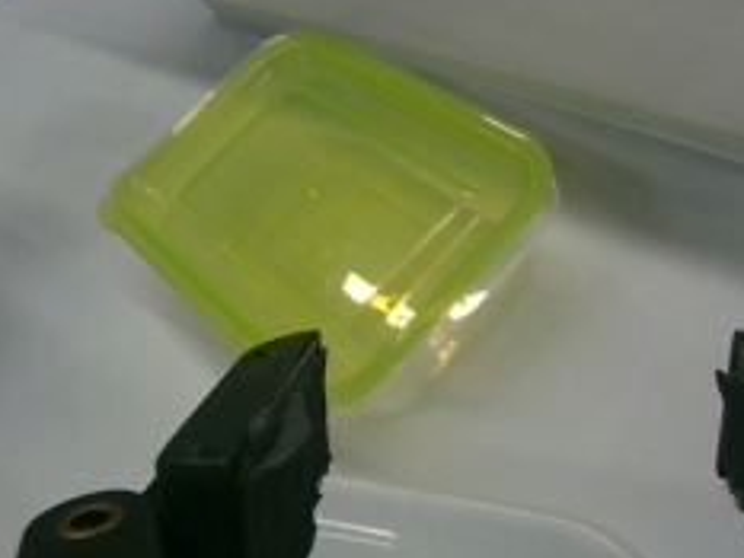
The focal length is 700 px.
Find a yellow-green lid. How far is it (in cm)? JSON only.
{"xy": [324, 205], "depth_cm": 27.7}
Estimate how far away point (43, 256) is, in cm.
33.3
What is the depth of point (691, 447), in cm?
21.2
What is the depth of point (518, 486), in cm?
22.2
